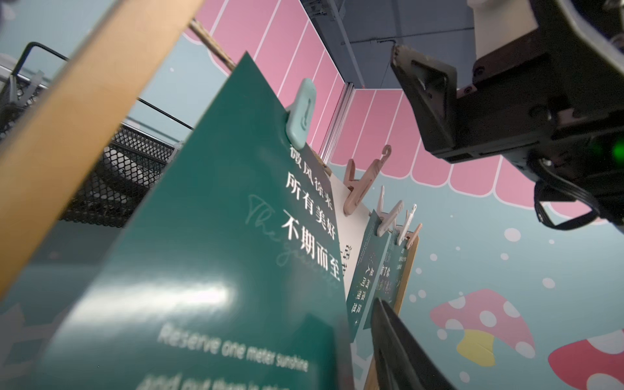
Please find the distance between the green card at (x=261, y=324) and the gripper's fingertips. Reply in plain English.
Straight-line range from the fingertips to the green card at (x=261, y=324): 1.5in.
